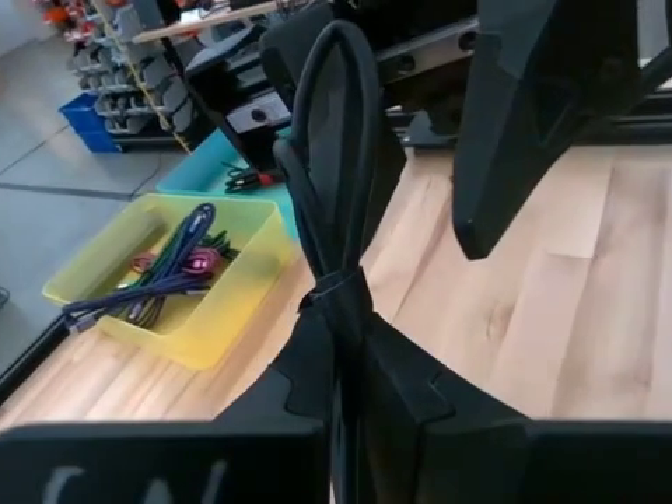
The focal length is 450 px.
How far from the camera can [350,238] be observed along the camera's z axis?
10.3cm

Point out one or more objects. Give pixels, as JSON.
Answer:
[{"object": "bundled black cable", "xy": [333, 182]}]

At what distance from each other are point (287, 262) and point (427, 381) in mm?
437

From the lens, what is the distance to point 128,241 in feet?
1.949

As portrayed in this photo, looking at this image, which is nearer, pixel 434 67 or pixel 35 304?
pixel 434 67

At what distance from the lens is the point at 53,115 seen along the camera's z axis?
4867 millimetres

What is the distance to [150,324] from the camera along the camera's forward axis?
0.491 metres

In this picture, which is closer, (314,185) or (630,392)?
(314,185)

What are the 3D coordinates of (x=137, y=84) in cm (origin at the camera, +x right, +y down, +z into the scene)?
(-127.3, -107.6, 282.7)

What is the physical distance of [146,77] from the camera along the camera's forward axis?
277.2 cm

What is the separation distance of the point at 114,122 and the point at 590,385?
3.787 meters

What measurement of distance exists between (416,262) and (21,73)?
7116 mm

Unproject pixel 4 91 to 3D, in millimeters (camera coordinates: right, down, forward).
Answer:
(-4384, -2128, 5679)

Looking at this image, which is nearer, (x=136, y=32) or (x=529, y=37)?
(x=529, y=37)

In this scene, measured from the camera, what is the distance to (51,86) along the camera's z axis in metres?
5.250

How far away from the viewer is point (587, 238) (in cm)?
40.7

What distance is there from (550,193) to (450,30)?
36.4cm

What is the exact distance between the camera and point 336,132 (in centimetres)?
11.3
